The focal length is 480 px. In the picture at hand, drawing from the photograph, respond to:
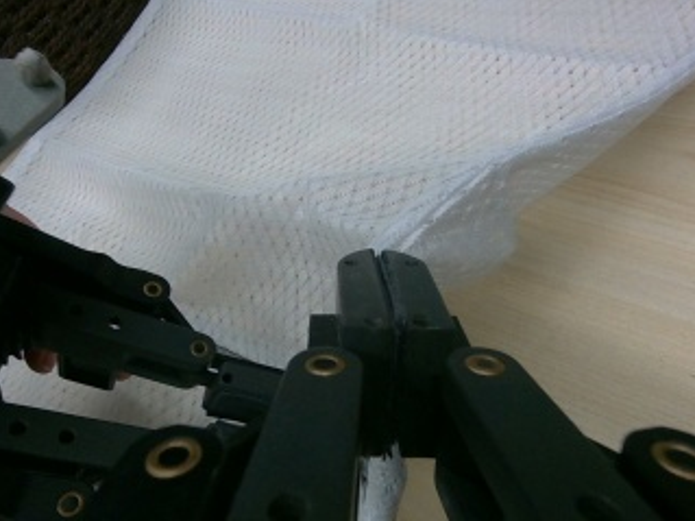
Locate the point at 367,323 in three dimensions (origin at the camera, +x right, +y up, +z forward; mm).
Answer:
(3, -10, 78)

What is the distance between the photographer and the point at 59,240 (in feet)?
0.416

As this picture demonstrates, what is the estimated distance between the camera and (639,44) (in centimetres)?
21.9

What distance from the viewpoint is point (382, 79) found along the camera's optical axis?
25.9 cm

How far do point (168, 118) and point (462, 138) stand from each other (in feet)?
0.625

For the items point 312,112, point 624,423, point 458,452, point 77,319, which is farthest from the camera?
point 312,112

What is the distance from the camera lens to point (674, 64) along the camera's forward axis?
206mm

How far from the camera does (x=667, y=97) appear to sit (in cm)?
19.7

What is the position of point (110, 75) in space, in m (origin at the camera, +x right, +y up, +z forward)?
(-0.178, 0.139, 0.348)

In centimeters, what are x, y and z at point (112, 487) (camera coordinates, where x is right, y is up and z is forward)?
(-2.5, -2.4, 5.0)

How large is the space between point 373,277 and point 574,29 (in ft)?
0.690

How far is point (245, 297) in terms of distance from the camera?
0.213 meters

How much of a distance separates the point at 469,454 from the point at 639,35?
23.5cm

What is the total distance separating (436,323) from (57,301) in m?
0.102

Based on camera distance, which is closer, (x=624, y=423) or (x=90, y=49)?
(x=624, y=423)

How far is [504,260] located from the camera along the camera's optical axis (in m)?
0.193

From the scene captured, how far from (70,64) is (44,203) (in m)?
0.114

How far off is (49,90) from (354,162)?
0.170m

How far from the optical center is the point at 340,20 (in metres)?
0.288

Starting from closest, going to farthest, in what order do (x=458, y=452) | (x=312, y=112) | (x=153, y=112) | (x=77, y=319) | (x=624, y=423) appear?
(x=458, y=452)
(x=77, y=319)
(x=624, y=423)
(x=312, y=112)
(x=153, y=112)

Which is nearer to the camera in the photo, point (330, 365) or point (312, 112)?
point (330, 365)

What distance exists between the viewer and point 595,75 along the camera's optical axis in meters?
0.219

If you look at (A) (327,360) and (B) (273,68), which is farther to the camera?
(B) (273,68)
